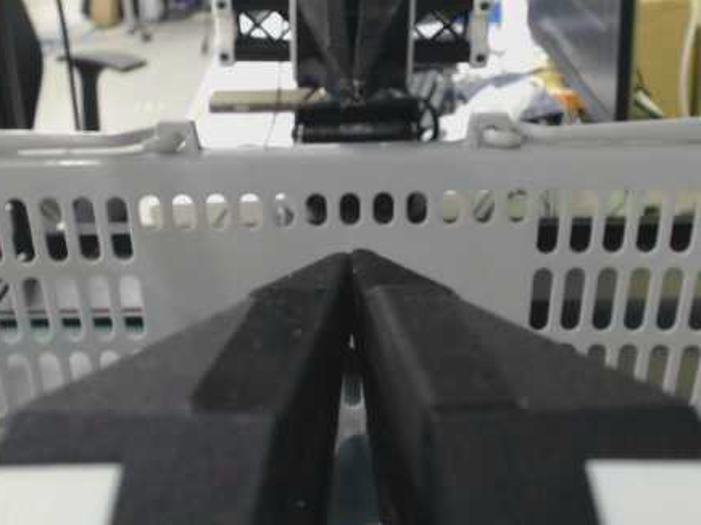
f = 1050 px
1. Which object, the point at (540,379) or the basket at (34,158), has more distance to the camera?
basket at (34,158)
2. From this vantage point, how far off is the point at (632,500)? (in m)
0.079
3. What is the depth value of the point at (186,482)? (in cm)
8.0
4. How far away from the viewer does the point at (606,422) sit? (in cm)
8.4
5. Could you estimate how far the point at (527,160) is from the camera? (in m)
0.509
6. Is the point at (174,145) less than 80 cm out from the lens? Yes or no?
Yes.
